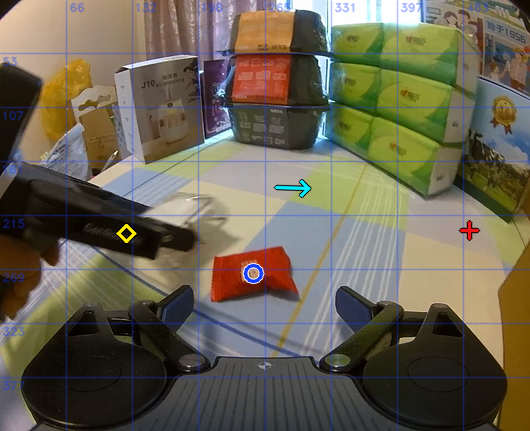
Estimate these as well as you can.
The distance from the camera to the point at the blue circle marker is 0.184 meters.
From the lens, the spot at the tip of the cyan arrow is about 0.322 meters away.
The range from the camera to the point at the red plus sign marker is 0.245 meters.
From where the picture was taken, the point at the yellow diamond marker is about 0.116 meters away.
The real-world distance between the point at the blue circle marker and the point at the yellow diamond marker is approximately 0.098 meters.
